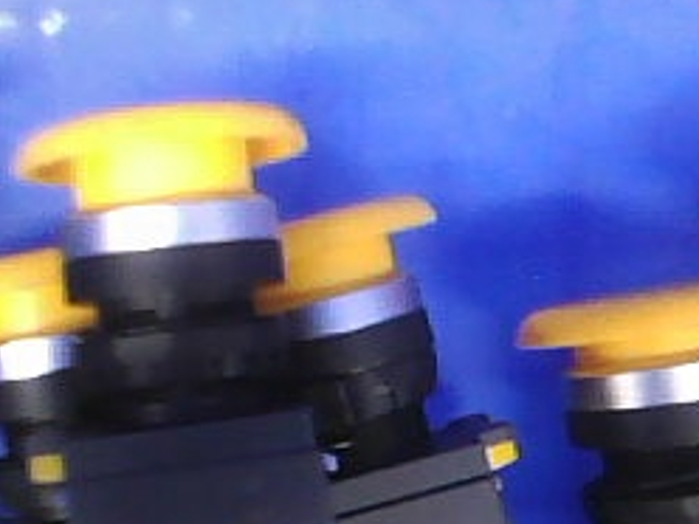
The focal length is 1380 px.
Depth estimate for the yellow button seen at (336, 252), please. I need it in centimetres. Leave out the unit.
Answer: 19.3
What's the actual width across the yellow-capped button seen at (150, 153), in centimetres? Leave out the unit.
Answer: 1.2
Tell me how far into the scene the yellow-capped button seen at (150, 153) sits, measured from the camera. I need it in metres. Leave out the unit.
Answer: 0.169
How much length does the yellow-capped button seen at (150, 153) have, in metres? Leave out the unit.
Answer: 0.037
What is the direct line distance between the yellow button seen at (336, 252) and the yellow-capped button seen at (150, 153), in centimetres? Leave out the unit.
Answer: 3.6
